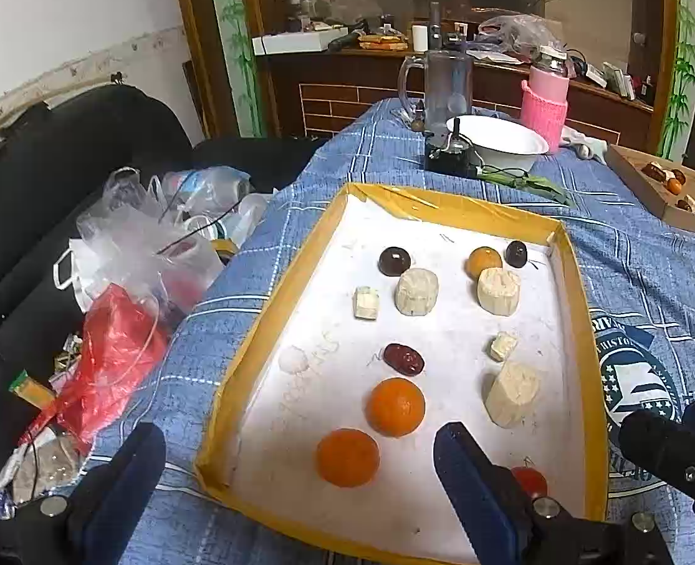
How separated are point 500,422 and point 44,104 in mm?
1181

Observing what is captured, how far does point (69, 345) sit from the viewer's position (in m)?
0.657

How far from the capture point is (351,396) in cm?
24.8

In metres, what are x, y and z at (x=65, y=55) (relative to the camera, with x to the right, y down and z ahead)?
(-0.820, -0.738, 0.784)

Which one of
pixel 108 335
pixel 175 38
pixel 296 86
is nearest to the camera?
pixel 108 335

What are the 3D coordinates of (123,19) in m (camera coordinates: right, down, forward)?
(-0.735, -0.966, 0.942)

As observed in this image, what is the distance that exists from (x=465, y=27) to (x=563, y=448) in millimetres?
1341

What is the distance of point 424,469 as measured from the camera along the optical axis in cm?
20.8

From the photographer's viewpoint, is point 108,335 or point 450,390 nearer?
point 450,390

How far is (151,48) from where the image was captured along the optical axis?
1114 mm

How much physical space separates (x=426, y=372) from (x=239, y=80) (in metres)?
1.365

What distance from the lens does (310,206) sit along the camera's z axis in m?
0.415

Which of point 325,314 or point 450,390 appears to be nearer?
point 450,390

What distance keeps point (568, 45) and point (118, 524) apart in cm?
139.4

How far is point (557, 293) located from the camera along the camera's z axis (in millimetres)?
318

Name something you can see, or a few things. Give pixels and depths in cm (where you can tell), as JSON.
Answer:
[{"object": "red date", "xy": [405, 358], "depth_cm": 25.6}, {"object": "yellow-rimmed white tray", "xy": [590, 367], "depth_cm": 22.6}, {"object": "red tomato", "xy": [530, 480]}]

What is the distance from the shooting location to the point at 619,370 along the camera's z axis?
256 millimetres

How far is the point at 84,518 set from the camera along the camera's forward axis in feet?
0.173
